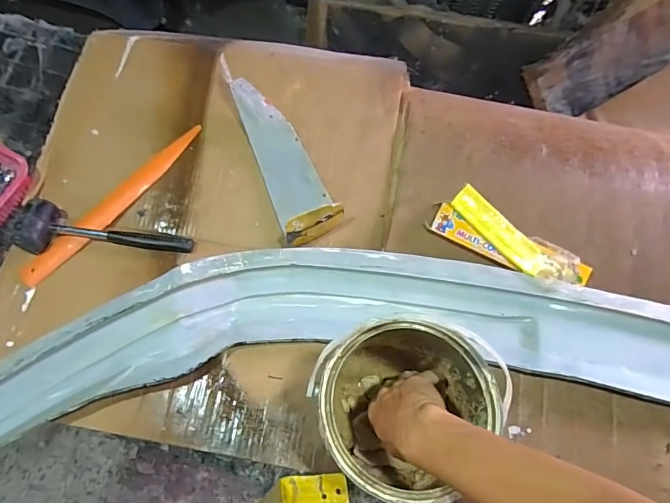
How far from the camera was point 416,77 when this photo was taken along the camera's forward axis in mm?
1484

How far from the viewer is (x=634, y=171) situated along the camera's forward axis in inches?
27.74

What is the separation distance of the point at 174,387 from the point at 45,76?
24.10 inches

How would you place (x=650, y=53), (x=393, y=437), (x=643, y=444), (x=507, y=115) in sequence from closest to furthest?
(x=393, y=437)
(x=643, y=444)
(x=507, y=115)
(x=650, y=53)

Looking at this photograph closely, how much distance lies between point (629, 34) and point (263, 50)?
113.1 cm

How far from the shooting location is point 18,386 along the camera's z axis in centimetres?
54.7

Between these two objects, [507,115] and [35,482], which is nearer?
[507,115]

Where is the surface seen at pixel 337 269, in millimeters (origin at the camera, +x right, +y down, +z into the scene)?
(2, 27, 641)

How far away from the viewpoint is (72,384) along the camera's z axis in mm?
556

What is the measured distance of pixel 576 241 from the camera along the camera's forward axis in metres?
0.661

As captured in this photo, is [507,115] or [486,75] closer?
[507,115]

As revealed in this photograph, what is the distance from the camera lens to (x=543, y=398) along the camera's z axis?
1.964ft

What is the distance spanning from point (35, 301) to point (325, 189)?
18.12 inches

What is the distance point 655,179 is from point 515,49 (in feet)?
2.806

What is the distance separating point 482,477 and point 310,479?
28.6cm

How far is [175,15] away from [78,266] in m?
1.351

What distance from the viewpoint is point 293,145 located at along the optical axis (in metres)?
0.701

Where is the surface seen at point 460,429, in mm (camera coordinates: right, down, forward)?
(98, 141, 355)

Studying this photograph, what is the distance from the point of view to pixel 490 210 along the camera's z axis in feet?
2.140

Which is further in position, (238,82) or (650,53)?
(650,53)

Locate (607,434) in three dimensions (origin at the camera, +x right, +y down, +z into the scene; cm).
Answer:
(34.5, 23.4, 58.8)

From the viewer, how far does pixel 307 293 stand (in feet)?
2.094

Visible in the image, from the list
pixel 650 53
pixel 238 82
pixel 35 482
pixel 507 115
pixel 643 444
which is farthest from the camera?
pixel 650 53
